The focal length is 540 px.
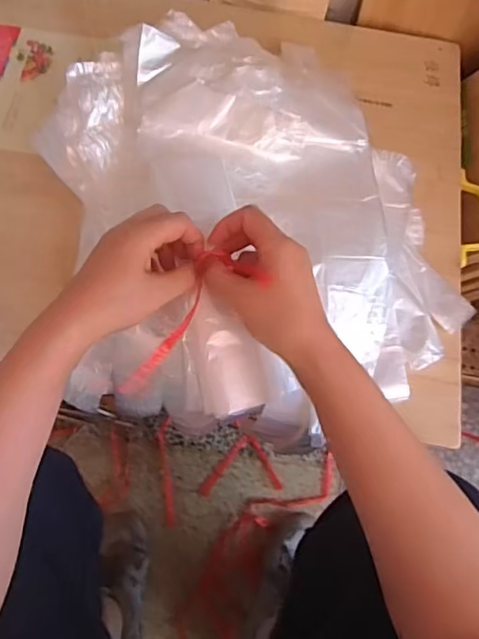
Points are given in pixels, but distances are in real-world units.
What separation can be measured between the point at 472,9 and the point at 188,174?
442 mm

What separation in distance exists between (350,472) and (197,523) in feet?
1.735

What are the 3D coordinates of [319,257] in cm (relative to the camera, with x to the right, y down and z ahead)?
(7.5, -6.1, 50.1)

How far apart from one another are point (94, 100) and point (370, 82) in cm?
34.7

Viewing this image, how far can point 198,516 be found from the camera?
871 mm

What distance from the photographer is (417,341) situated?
0.543 metres

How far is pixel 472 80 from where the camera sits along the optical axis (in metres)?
0.672

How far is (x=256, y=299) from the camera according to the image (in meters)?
0.395

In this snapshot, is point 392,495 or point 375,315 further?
point 375,315

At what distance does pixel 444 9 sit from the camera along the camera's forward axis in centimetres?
63.2

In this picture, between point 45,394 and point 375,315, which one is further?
point 375,315

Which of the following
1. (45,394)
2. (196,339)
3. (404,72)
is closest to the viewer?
(45,394)

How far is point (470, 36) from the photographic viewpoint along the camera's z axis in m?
0.662

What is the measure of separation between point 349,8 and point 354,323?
1.503ft

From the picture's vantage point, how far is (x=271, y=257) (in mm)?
396

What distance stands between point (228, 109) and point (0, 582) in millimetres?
427

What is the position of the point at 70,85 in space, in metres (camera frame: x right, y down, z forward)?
(-0.174, -0.243, 0.528)

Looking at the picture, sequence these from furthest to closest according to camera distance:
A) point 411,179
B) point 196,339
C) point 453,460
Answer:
point 453,460
point 411,179
point 196,339

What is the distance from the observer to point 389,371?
1.748ft

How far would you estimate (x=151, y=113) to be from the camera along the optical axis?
0.514 metres

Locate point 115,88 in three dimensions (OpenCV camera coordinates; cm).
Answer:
(-12.7, -23.9, 52.7)

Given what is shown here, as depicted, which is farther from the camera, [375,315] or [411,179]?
[411,179]

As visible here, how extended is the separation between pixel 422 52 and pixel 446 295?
0.338 meters
